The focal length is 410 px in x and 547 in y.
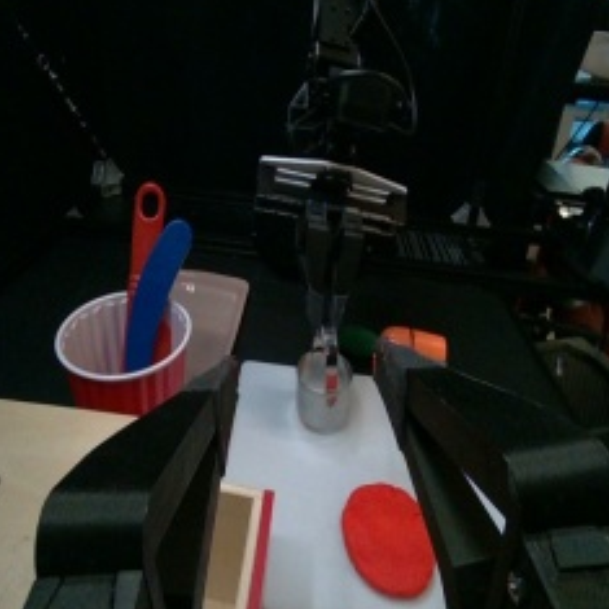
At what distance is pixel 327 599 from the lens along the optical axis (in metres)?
0.30

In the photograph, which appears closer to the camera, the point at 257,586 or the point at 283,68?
the point at 257,586

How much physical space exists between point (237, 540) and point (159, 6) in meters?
0.76

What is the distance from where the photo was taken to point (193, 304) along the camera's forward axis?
564 mm

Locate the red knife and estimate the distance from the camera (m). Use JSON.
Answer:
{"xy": [141, 231], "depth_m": 0.338}

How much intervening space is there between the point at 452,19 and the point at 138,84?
0.64 meters

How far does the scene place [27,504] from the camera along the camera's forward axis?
20.2cm

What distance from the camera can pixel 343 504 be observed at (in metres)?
0.36

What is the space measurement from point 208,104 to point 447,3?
504 millimetres

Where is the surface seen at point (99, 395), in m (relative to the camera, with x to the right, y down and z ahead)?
(-0.143, 0.047, 0.279)

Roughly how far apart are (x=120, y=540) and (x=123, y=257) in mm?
637

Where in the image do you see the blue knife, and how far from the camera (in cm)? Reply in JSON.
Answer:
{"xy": [159, 278], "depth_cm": 33.2}

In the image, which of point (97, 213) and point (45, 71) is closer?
point (45, 71)

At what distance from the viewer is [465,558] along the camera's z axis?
0.09 meters

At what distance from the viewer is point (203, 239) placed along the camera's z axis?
0.70 meters

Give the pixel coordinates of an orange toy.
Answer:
(413,345)

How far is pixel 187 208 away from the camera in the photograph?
801 millimetres

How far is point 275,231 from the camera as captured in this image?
0.63 meters

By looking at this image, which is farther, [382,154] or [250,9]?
[382,154]

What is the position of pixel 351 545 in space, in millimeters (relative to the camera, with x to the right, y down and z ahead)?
(37, 143, 320)
